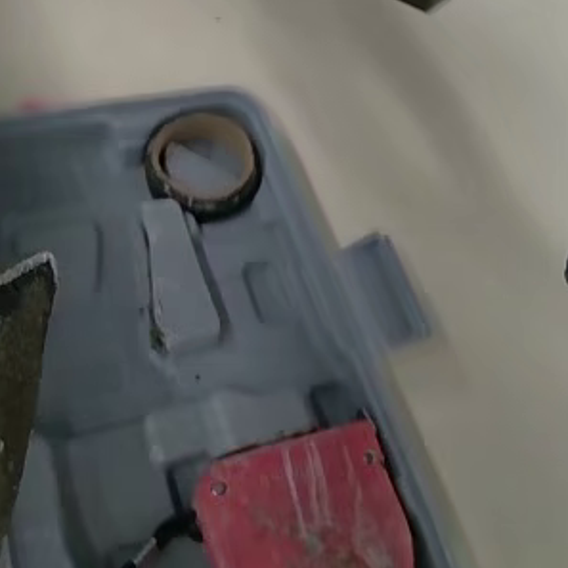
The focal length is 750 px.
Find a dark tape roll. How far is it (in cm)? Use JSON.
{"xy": [213, 127], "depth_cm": 28.1}
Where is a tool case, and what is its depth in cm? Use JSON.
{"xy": [205, 341], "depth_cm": 23.7}
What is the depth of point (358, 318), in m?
0.25
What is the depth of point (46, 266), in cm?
10.3
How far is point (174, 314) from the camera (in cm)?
23.8
